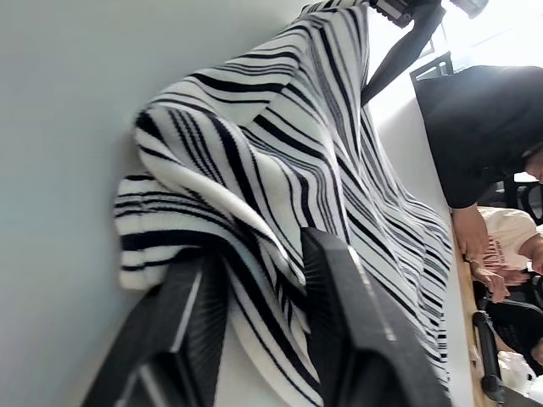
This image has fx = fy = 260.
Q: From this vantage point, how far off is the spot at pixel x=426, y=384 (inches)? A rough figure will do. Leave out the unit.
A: 2
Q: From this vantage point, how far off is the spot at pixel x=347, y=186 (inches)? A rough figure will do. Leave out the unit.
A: 7
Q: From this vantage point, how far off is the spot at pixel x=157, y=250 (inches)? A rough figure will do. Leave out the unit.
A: 3
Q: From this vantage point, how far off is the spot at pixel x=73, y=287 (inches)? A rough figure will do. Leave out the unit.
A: 3
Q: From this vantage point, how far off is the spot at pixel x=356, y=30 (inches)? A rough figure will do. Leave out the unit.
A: 7
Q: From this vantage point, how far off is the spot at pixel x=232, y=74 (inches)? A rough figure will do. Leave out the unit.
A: 5
